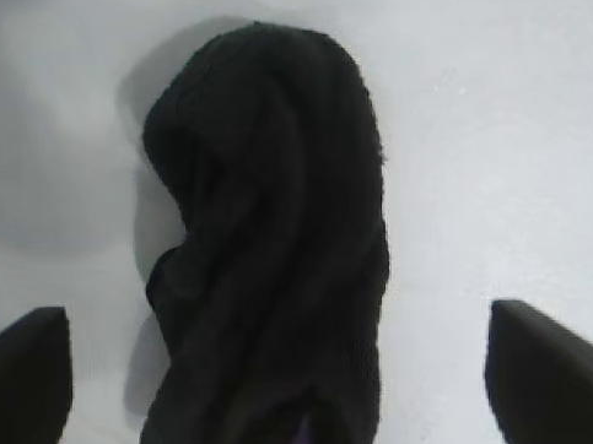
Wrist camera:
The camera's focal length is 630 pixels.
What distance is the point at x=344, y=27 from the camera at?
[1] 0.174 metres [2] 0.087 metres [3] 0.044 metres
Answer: [1] 0.174 metres
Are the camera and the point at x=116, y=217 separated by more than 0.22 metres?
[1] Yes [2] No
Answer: [2] No
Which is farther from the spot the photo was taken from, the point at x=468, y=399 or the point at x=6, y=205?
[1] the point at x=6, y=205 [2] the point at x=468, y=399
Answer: [2] the point at x=468, y=399
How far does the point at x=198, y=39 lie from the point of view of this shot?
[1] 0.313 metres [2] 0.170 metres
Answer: [2] 0.170 metres
